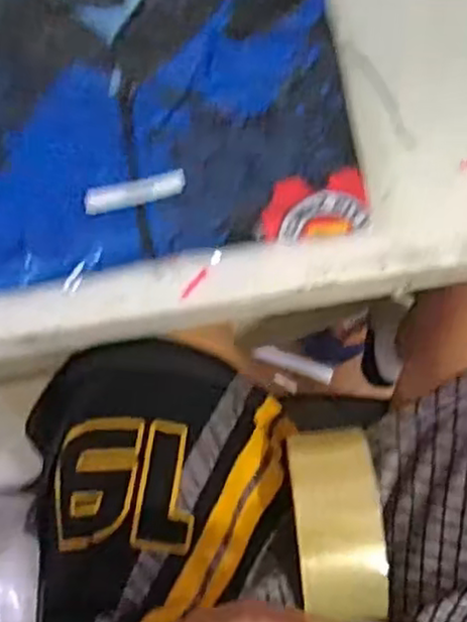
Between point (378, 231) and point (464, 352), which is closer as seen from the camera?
point (378, 231)

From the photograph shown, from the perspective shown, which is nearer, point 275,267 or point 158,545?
point 275,267

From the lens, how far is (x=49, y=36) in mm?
376

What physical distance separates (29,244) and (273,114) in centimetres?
13.5

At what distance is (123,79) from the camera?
370mm

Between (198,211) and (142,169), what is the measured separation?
0.033 m

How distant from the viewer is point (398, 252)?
1.187 ft

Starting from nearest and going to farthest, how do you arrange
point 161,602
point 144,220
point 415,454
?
1. point 144,220
2. point 161,602
3. point 415,454

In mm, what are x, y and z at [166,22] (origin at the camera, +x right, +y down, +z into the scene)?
(-30, -141, 376)

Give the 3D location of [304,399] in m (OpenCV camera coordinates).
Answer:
(0.132, 0.165, 1.282)

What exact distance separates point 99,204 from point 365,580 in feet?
0.794

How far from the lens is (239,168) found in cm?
35.7

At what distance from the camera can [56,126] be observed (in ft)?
1.211

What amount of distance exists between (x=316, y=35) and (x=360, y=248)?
11.0 centimetres

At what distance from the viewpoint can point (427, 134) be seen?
372 millimetres

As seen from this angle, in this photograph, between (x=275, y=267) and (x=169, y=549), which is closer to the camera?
(x=275, y=267)

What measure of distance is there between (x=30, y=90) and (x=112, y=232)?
8.5 centimetres

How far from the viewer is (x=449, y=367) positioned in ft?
1.558

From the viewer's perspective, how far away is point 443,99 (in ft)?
1.226

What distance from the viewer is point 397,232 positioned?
362mm

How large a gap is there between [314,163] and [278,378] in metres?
0.917

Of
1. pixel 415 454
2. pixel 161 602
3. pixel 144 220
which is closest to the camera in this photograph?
pixel 144 220

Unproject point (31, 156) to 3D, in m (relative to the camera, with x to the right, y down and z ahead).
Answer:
(-0.095, -0.072, 0.368)
